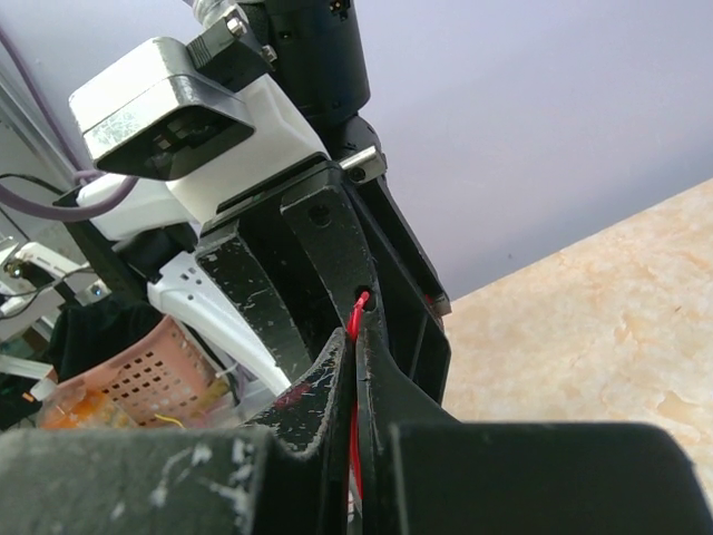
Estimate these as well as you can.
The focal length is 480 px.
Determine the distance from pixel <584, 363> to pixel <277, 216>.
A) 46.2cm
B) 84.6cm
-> A
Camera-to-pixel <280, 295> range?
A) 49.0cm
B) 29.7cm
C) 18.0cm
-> C
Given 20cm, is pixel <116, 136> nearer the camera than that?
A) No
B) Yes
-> B
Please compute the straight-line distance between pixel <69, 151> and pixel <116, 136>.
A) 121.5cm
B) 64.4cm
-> B
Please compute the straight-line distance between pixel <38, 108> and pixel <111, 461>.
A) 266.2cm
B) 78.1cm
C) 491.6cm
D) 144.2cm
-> B
